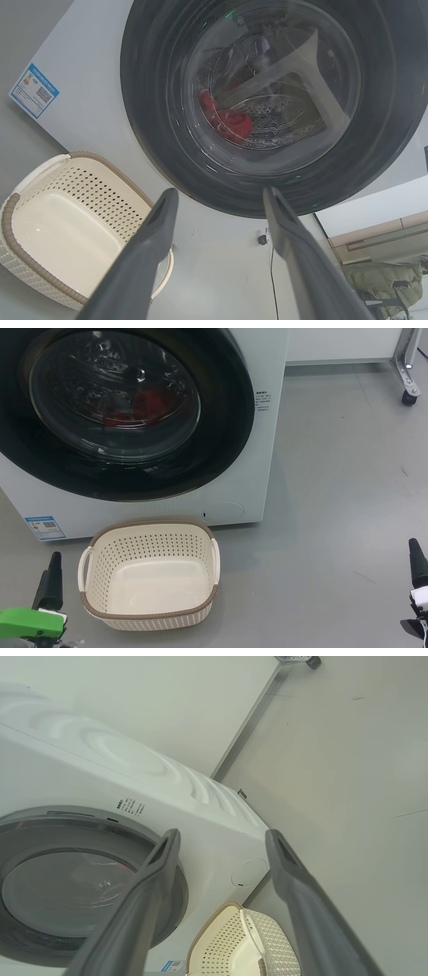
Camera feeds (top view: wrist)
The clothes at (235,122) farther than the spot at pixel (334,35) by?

0.141 meters.

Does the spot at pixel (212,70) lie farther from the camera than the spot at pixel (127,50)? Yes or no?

Yes.

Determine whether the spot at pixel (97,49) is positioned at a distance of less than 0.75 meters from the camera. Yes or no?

Yes.

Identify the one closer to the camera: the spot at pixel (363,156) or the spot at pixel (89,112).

The spot at pixel (363,156).

